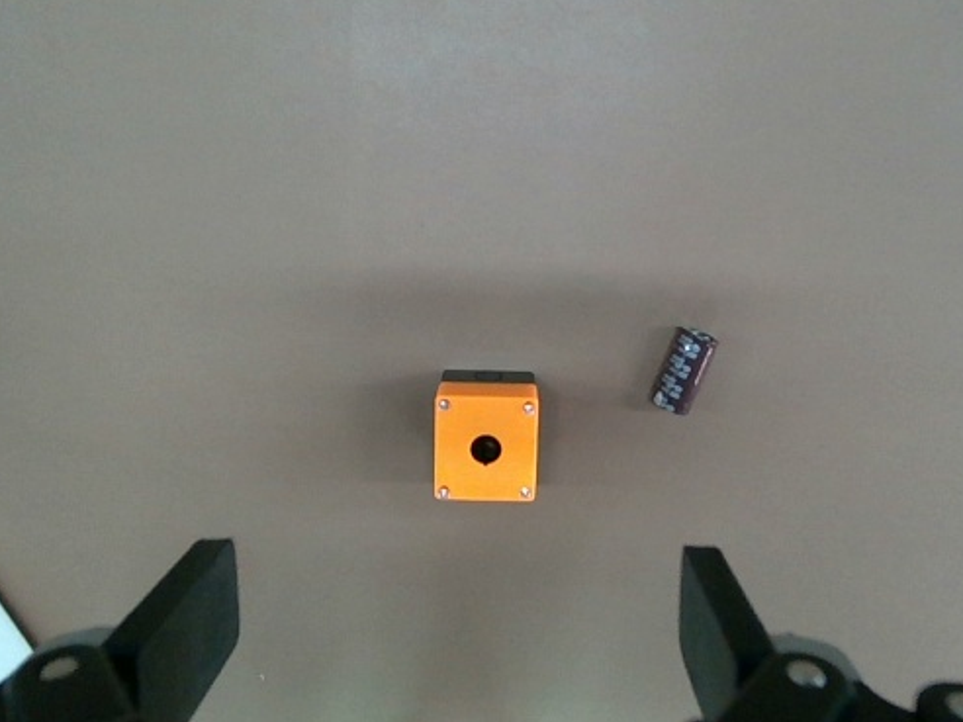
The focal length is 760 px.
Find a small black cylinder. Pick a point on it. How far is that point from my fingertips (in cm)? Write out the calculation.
Where the fingertips would meet: at (465, 564), depth ≈ 16.4 cm
Small black cylinder: at (682, 370), depth ≈ 56.4 cm
Forward = object depth - fingertip depth = 56.4 - 16.4 = 40.0 cm
Right of the fingertips ≈ 13.5 cm
Down from the fingertips ≈ 0.1 cm
Total distance = √(forward² + right² + down²) = √(40.0² + 13.5² + 0.1²) = 42.2 cm
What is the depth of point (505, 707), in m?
0.64
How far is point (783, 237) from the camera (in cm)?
56.5
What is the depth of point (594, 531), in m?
0.61
